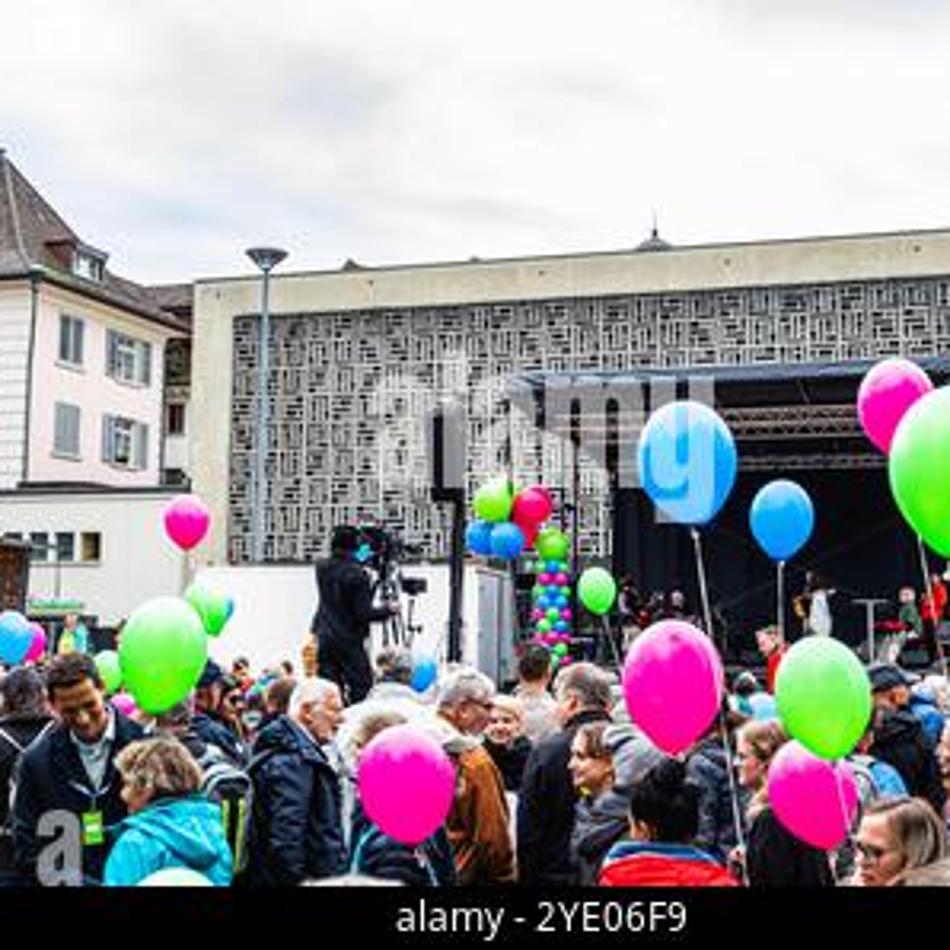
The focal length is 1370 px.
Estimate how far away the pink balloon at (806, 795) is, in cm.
379.9
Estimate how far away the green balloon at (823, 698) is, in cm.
382.8
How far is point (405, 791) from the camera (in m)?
3.602
